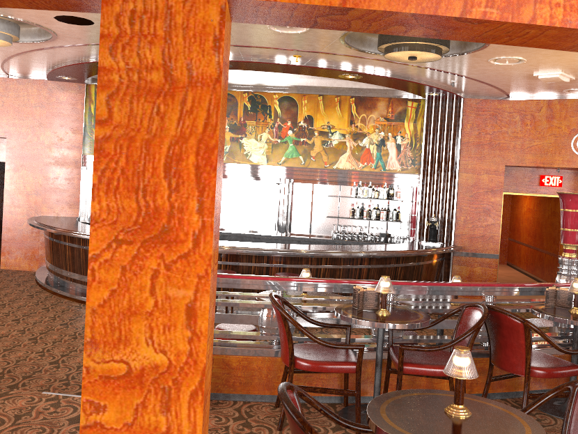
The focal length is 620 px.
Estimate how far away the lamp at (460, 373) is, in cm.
234.4
